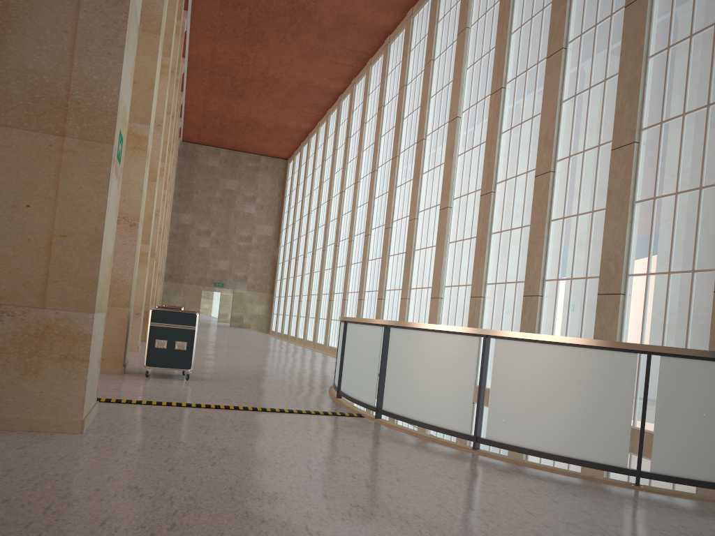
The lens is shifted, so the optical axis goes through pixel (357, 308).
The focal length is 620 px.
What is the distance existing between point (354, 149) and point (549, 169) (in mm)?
22559

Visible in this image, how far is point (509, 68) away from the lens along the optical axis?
2051 cm

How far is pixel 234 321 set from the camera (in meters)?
61.1

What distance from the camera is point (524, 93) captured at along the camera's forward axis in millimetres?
19312

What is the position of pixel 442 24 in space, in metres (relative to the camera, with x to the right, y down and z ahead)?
(3.66, -12.26, 26.63)

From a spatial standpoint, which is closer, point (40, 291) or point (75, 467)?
point (75, 467)

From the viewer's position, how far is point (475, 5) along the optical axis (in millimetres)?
23554

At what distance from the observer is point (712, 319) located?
1161 cm

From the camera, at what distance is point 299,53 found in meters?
36.9

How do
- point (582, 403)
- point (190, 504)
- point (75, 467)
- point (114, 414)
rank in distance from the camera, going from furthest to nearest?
point (114, 414), point (582, 403), point (75, 467), point (190, 504)

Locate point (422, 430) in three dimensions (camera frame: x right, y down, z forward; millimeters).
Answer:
(2485, 4714, 23769)

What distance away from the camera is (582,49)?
1670 centimetres

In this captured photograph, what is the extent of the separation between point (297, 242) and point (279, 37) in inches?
789

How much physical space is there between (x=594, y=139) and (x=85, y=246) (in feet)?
42.8

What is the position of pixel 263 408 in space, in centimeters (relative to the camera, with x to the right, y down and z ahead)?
(-161, 172, 1061)

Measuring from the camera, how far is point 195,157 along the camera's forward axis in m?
59.9

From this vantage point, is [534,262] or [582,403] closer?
[582,403]

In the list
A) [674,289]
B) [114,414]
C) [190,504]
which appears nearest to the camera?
[190,504]

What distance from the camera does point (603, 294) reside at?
1461 centimetres

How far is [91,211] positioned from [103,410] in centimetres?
320

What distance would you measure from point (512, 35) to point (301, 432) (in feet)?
55.5

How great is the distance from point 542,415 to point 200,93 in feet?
142

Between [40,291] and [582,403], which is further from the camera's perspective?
[582,403]
